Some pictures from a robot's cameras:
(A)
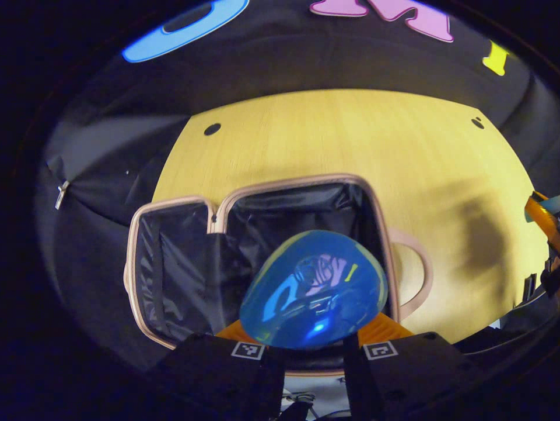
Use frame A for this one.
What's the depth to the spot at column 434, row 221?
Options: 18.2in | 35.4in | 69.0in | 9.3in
9.3in
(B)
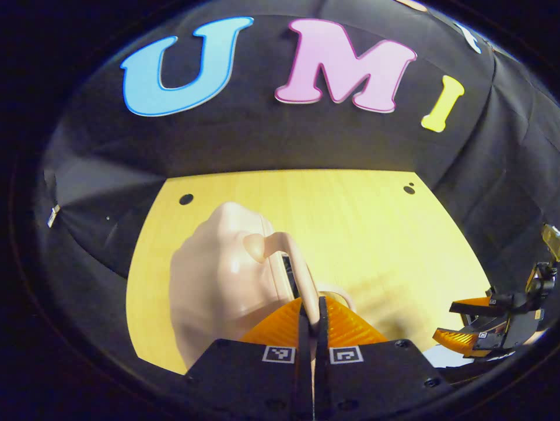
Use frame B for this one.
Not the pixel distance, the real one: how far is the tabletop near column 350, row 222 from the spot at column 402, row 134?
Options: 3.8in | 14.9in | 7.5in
14.9in
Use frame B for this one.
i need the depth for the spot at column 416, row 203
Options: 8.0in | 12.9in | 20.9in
20.9in
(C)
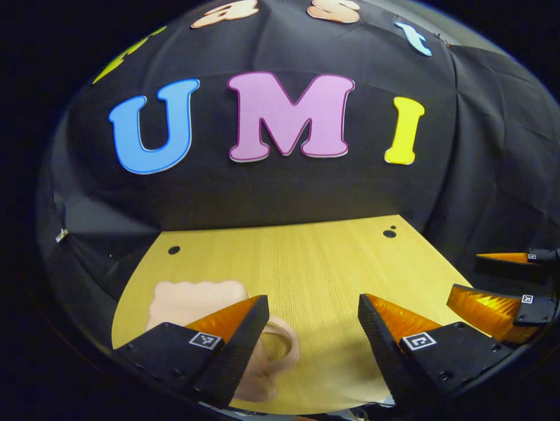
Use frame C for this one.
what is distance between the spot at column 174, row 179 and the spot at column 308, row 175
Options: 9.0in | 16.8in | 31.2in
16.8in
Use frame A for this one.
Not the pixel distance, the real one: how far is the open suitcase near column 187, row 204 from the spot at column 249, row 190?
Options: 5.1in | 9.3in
5.1in
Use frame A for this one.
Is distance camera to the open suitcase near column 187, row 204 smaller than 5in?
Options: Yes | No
No
